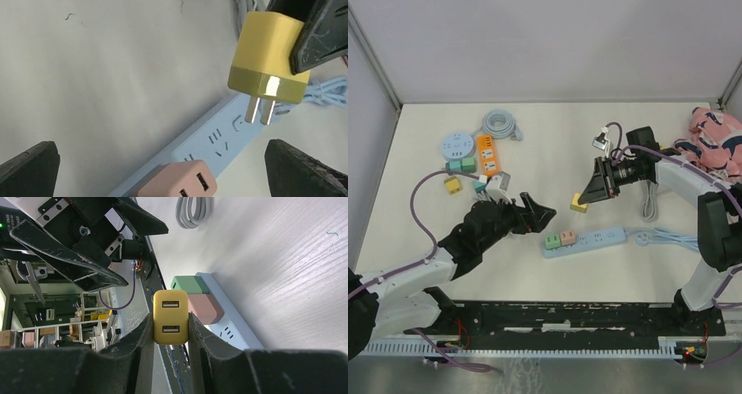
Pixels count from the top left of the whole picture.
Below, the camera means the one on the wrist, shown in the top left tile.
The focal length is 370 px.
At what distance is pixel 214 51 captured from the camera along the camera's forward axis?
1.321 ft

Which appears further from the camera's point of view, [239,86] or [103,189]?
[103,189]

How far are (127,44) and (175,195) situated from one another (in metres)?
0.155

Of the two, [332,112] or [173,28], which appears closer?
[173,28]

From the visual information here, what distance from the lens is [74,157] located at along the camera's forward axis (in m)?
0.263

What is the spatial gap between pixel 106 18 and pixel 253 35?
161 mm

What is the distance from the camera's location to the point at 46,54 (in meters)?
0.269

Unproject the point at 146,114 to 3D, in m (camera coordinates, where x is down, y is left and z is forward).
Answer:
(0.014, 0.024, 0.317)

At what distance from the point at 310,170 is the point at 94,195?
193mm

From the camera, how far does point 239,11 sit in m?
0.443

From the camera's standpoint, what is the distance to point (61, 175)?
0.829 ft

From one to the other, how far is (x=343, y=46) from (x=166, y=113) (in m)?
0.169

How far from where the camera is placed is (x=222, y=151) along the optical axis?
1.052ft

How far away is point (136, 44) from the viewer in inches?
13.03

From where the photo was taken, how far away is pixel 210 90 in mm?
381

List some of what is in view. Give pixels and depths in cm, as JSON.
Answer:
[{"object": "strip", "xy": [222, 138], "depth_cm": 32.5}]

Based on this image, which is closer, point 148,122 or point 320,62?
point 320,62

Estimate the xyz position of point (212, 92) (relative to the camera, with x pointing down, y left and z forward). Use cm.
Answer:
(-0.6, -4.0, 38.3)
